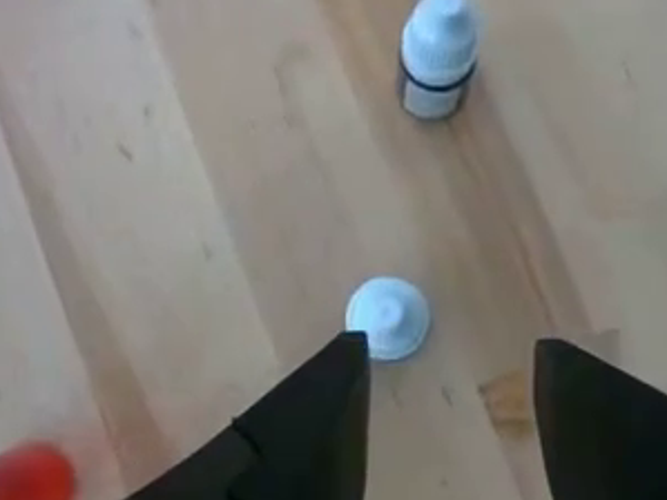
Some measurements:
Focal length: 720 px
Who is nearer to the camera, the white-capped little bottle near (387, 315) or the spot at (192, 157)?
the white-capped little bottle near (387, 315)

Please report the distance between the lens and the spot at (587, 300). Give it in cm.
18.3 centimeters

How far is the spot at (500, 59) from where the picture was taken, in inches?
7.6 inches

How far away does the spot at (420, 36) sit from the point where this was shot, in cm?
15.4 centimeters

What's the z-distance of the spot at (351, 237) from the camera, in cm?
18.8 centimeters

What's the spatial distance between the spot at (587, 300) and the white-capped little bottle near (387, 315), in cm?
7.0 centimeters

